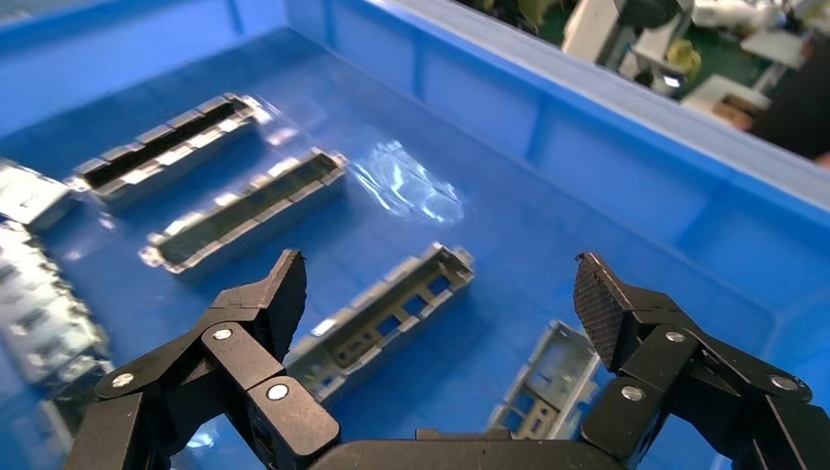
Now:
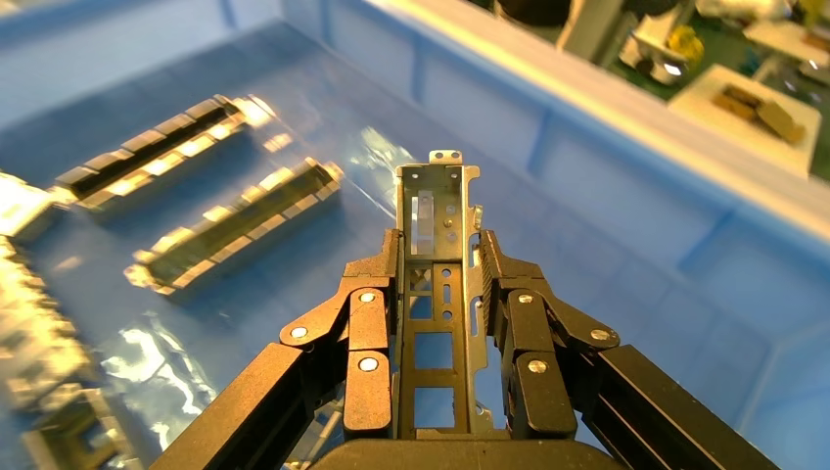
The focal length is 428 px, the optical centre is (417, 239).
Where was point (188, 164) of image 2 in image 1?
[197, 154]
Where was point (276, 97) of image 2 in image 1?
[281, 95]
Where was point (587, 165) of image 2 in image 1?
[584, 148]
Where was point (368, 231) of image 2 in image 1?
[372, 217]
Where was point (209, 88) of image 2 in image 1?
[218, 88]
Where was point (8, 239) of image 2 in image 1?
[24, 226]
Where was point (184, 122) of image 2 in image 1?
[193, 117]
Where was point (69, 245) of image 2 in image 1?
[83, 232]
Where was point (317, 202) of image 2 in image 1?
[322, 186]
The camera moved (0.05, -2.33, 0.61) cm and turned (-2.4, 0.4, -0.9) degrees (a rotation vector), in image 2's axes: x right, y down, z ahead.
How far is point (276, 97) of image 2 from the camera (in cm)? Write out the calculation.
Match in image 1: (281, 95)
Lens distortion: small
Without the rotation = (281, 95) rotated by (2.4, -0.4, 0.9) degrees = (278, 72)
Parallax in y = 72 - 97 = -25 px
Pixels from centre = 72 - 239 = -167 px
Depth = (focal length · move down - pixels from centre · move ahead) / parallax = (428 · (-2.33) - (-167) · 0.61) / (-25) = (-997.24 - (-101.87)) / (-25) = -895.37 / (-25) = 35.8 cm
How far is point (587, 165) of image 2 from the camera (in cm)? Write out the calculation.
Match in image 1: (584, 148)
Lens distortion: small
Without the rotation = (584, 148) rotated by (2.4, -0.4, 0.9) degrees = (584, 132)
Parallax in y = 132 - 165 = -33 px
Pixels from centre = 132 - 239 = -107 px
Depth = (focal length · move down - pixels from centre · move ahead) / parallax = (428 · (-2.33) - (-107) · 0.61) / (-33) = (-997.24 - (-65.27)) / (-33) = -931.97 / (-33) = 28.2 cm
